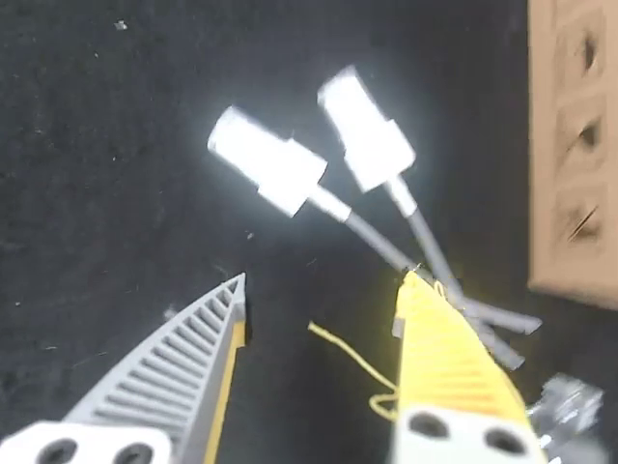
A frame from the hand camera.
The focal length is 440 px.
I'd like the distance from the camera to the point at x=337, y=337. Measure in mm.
184 mm.
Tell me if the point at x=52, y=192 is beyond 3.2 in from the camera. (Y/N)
Y.
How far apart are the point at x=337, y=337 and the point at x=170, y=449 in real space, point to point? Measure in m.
0.121 m.
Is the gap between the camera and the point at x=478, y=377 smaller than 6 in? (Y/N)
Y.
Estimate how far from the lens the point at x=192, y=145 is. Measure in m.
0.171 m.
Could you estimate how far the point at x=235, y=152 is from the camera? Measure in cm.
17.4 cm.
